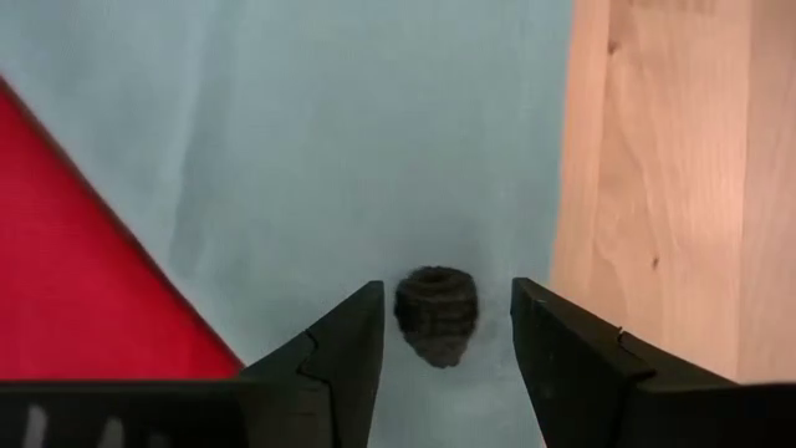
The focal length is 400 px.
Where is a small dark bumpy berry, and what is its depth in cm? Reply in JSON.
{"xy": [435, 293], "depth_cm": 9.9}
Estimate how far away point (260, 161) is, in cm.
11.4
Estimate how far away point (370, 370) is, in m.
0.082
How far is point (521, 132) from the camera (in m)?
0.121
